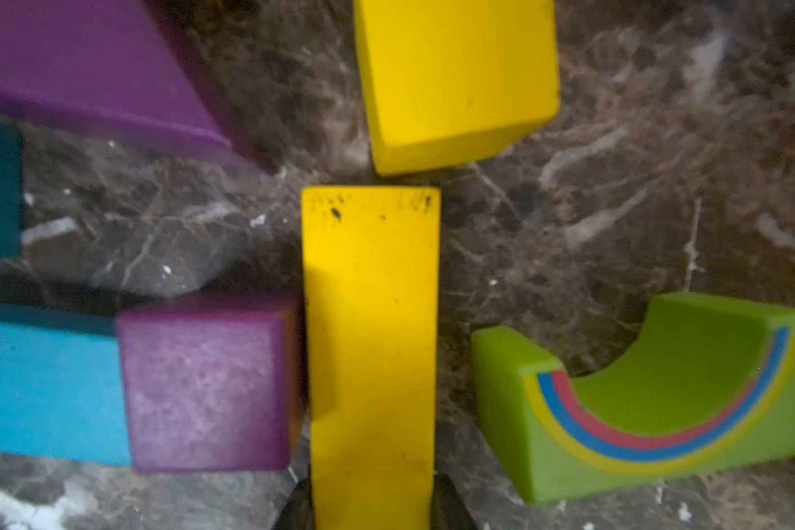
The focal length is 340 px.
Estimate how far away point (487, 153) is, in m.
0.076
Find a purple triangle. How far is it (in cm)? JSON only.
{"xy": [46, 69], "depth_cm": 5.2}
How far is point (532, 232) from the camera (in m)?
0.088
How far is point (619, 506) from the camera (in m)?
0.102
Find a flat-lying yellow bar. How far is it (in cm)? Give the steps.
Position in the image: (370, 342)
Edges: (309, 387), (435, 387)
Span in the image = 435 - 309 = 126 px
True span ≈ 2.9 cm
Distance = focal length · true span / span in the image = 340 · 2.9 / 126 = 7.8 cm
